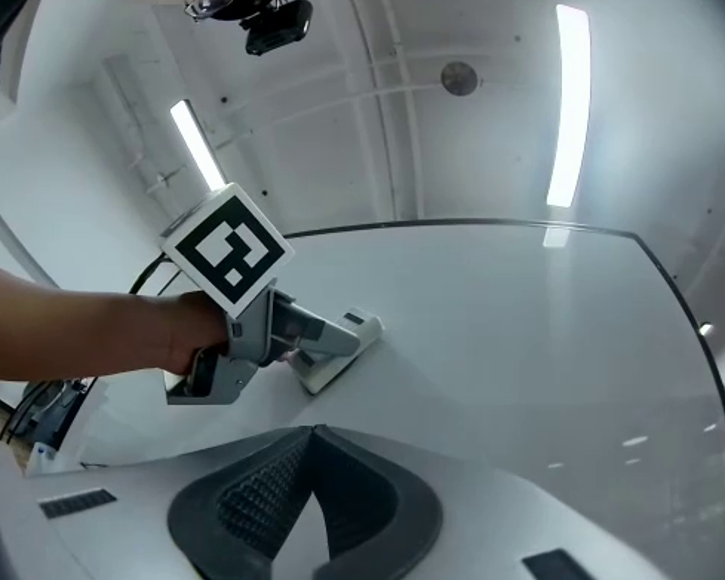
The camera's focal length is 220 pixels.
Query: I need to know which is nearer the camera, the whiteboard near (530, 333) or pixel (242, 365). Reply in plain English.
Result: Pixel (242, 365) is closest.
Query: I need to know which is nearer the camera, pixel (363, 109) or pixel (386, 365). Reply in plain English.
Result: Pixel (386, 365) is closest.
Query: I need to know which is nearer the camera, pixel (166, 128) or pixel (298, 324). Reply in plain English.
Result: Pixel (298, 324) is closest.
